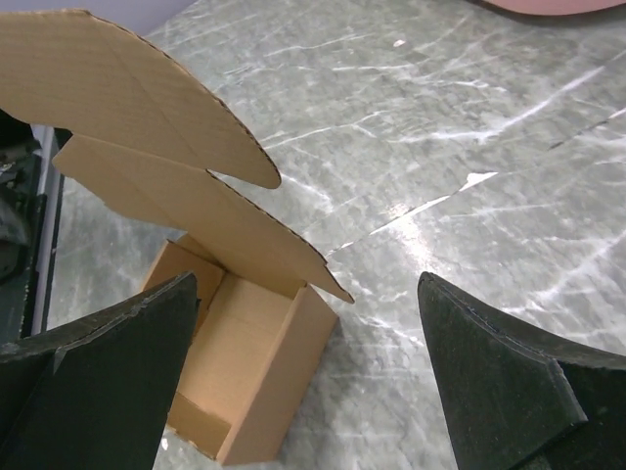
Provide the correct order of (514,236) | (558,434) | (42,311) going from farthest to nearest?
(42,311), (514,236), (558,434)

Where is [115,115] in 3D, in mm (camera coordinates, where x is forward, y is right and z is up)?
(138, -74, 42)

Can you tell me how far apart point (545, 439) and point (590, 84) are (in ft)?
0.984

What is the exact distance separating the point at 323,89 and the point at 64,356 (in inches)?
13.98

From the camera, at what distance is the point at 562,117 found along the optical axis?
273 millimetres

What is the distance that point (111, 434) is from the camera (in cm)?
8.8

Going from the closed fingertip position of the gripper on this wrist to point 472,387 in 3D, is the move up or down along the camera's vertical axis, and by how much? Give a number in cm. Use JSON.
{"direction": "down", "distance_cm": 2.0}

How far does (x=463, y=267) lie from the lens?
252 mm

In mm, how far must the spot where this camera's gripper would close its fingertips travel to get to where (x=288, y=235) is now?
19

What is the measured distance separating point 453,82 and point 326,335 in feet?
0.766

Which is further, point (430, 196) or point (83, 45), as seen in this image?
point (430, 196)

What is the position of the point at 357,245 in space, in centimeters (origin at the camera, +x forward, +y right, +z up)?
(28.9, 2.8, -0.9)

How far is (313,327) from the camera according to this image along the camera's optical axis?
24.0 centimetres

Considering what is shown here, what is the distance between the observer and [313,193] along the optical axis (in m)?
0.327

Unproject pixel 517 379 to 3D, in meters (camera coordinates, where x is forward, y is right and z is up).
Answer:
(0.073, 0.038, -0.028)

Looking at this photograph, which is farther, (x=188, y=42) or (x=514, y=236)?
(x=188, y=42)

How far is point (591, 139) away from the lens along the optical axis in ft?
0.846

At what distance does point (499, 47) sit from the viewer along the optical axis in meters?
0.322

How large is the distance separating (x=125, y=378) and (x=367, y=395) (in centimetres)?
17.7

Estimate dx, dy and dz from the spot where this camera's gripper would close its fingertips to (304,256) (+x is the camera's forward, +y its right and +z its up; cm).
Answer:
(1.7, -0.1, 0.9)

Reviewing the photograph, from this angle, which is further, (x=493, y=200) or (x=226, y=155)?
(x=493, y=200)

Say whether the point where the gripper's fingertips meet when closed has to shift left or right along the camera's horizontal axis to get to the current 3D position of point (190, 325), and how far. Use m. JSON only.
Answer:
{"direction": "left", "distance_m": 0.042}

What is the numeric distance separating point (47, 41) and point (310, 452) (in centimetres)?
24.1

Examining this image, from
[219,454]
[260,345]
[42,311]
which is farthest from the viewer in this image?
[42,311]

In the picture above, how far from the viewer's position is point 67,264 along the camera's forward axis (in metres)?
0.412

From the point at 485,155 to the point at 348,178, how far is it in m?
0.106

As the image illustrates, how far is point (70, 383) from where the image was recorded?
7.4 cm
